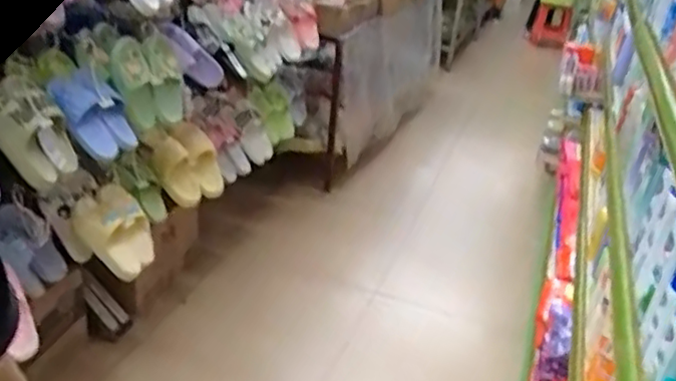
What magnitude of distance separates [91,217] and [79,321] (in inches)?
18.08

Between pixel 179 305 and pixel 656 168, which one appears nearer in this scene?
pixel 656 168

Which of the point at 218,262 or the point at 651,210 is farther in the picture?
the point at 218,262

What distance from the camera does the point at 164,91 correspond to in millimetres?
1766

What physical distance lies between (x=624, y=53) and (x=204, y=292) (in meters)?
1.655

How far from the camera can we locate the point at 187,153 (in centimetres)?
201.2

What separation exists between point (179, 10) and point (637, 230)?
1475 mm

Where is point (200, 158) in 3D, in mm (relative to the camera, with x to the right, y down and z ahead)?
(-436, -100, 2040)

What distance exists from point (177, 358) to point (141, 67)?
0.945 m

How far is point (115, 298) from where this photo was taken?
79.05 inches

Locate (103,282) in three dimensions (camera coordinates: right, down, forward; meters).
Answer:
(-0.735, 0.288, 2.025)

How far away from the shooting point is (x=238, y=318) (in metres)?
2.286

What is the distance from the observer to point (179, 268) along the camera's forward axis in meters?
2.331

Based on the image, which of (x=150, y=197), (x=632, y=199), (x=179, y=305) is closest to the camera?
(x=632, y=199)

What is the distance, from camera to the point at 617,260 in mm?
1162

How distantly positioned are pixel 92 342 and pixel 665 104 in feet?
5.534

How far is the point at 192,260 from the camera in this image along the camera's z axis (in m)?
2.415

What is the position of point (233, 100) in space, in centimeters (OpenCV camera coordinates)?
(-38.6, -33.1, 237.6)

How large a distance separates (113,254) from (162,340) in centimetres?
54.9

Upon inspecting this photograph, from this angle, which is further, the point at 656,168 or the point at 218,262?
the point at 218,262

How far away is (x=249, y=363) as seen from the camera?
7.091ft

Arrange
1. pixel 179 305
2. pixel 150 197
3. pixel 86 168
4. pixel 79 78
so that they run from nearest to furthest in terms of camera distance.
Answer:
pixel 79 78 → pixel 86 168 → pixel 150 197 → pixel 179 305

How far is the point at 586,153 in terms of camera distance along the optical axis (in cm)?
231.7
